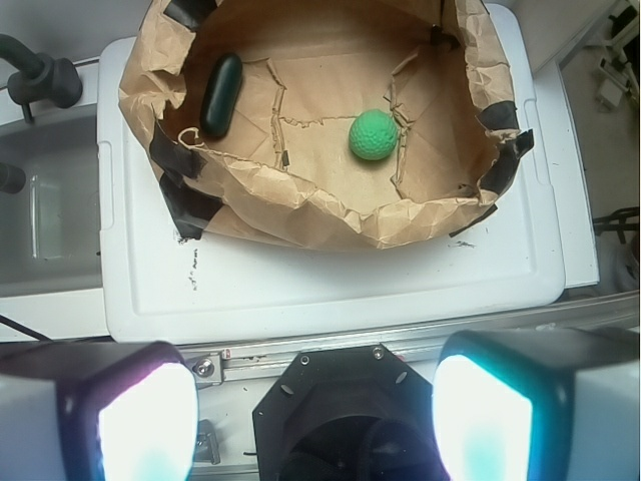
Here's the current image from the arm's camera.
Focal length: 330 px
Seen from the camera, point <426, 223> lies at a depth of 21 cm.
Weighing point <275, 200> against point <396, 137> for camera distance, the nearer is point <275, 200>.
From where the picture was taken, point <283, 224> is about 22 cm away.
Along the camera's viewing axis, point <170, 335> is 32 cm out.
In camera coordinates, point <295, 232> has a depth of 22 cm.
In this image, the depth of point <309, 194> is roughly 19 cm.
